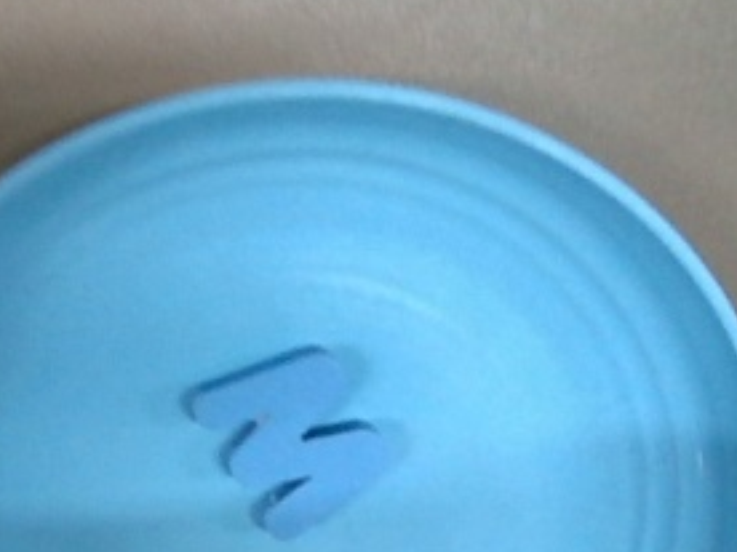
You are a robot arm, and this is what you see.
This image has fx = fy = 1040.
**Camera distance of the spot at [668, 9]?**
8.6in

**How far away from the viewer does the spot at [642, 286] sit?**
8.5in

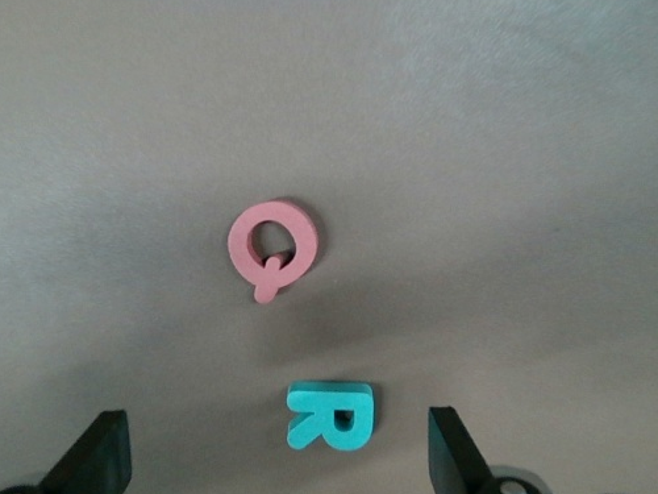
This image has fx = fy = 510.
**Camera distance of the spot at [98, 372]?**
8.3in

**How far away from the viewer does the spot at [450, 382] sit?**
8.1in

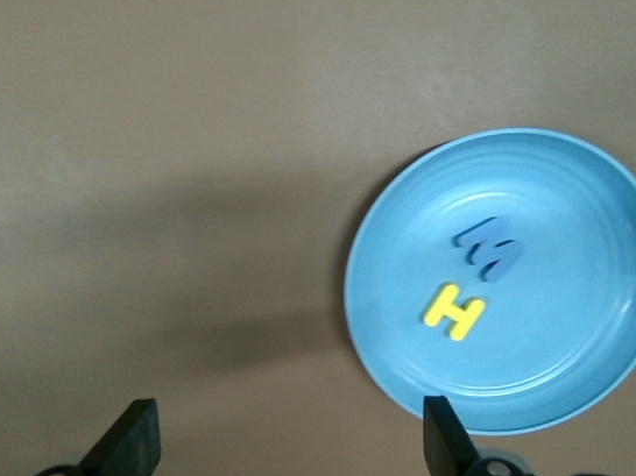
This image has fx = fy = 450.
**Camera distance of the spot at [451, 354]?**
12.0in

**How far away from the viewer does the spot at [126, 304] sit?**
12.0in

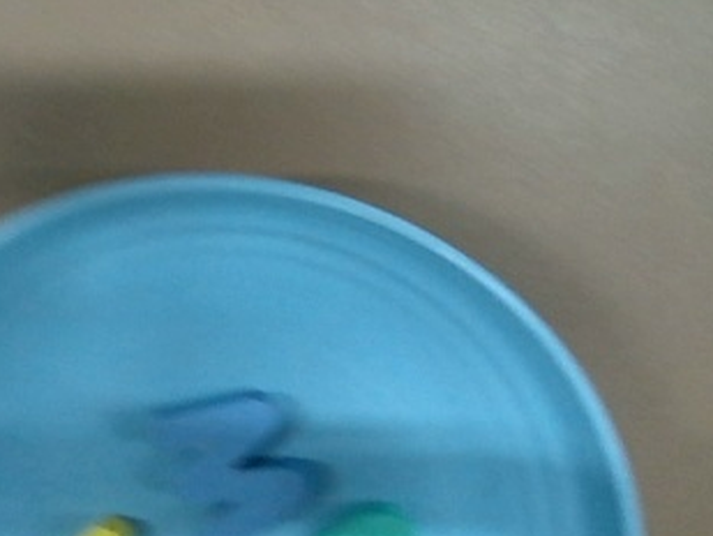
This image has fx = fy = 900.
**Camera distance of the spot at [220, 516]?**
8.6in

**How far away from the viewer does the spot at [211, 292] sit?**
8.4in

